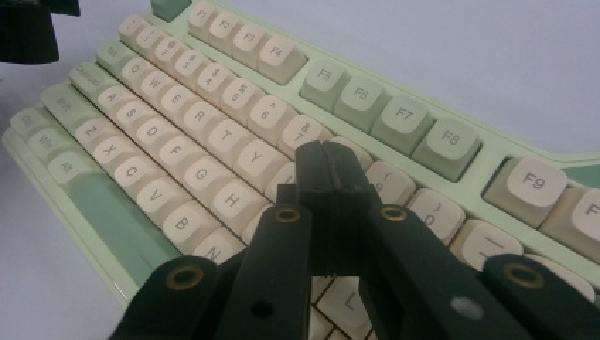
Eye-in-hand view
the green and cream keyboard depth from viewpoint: 143 millimetres
